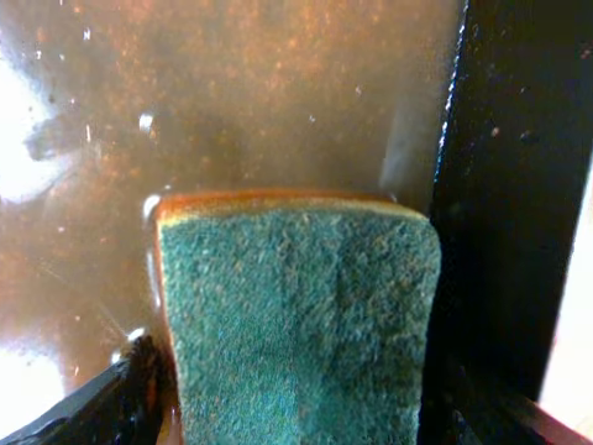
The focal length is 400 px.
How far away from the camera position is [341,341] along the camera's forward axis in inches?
3.32

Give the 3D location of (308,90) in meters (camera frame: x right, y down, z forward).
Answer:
(0.003, -0.032, 0.096)

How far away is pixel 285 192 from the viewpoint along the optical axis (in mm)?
98

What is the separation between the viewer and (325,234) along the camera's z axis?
80 mm

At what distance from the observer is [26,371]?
3.47 inches

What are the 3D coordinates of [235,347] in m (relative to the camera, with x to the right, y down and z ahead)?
(-0.013, 0.026, 0.082)

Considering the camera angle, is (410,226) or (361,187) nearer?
(410,226)

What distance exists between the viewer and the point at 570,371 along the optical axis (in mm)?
137

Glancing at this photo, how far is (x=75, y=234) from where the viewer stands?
3.42 inches

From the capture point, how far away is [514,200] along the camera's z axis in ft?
0.287

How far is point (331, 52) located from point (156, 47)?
0.132 feet

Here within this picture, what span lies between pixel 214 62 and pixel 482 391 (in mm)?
85

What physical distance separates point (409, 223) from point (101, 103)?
0.069 meters

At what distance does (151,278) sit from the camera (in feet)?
0.304

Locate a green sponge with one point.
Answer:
(298, 308)

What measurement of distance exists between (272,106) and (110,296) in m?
0.057
